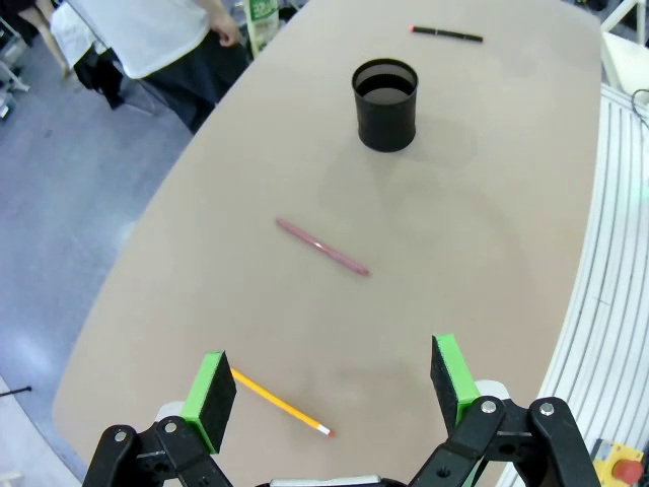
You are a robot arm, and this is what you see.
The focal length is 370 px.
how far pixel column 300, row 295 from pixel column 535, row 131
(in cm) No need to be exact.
42

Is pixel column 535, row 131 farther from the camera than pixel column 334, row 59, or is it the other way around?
pixel column 334, row 59

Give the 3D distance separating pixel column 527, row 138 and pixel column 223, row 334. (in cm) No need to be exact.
50

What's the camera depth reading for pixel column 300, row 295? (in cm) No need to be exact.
45

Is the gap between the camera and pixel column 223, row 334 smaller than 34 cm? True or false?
False

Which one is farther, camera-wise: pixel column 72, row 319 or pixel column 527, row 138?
pixel column 72, row 319

